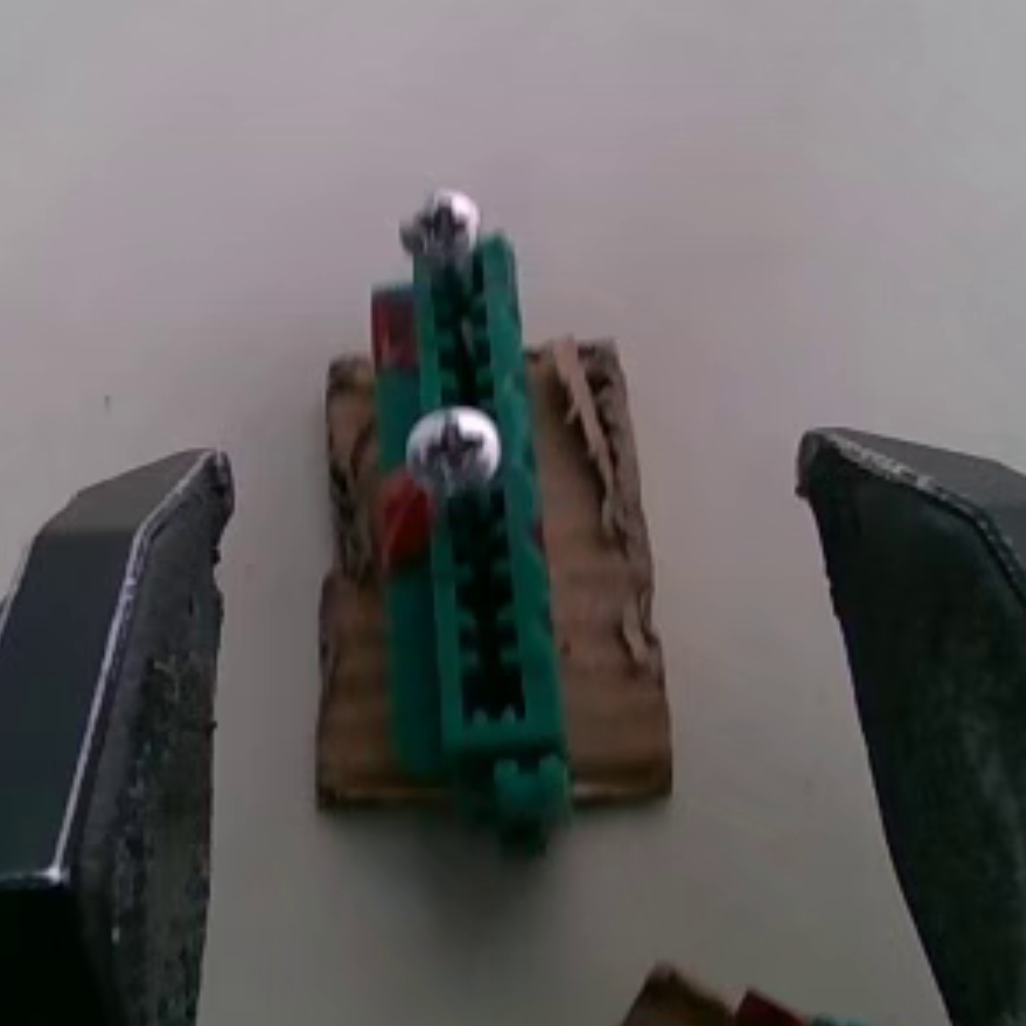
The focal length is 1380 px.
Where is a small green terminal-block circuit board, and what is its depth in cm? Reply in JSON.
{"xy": [477, 723], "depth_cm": 10.3}
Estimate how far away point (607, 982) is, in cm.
10.4
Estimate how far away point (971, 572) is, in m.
0.074
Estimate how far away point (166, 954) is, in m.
0.072
